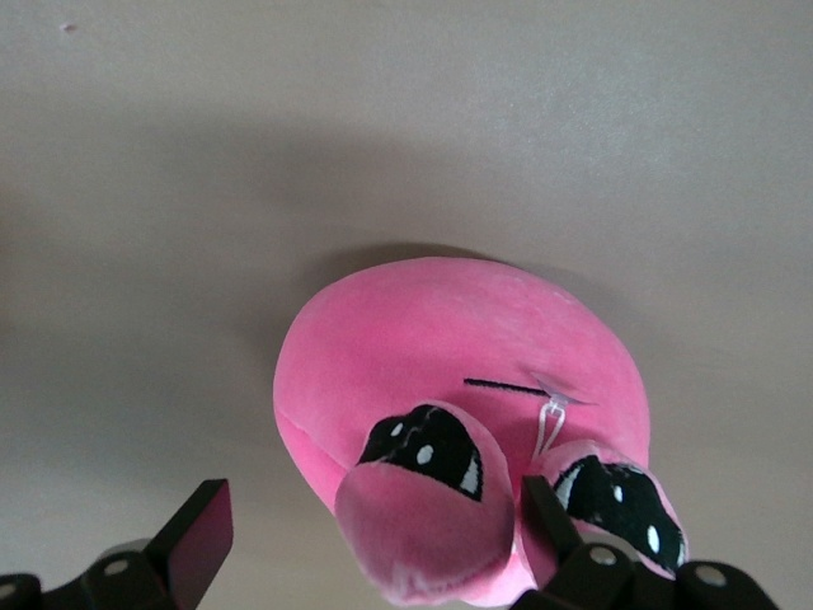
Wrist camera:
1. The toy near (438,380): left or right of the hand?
right
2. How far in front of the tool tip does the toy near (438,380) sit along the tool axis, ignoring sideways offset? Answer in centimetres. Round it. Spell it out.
three centimetres
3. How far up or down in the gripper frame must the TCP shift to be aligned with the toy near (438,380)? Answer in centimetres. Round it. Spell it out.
three centimetres up
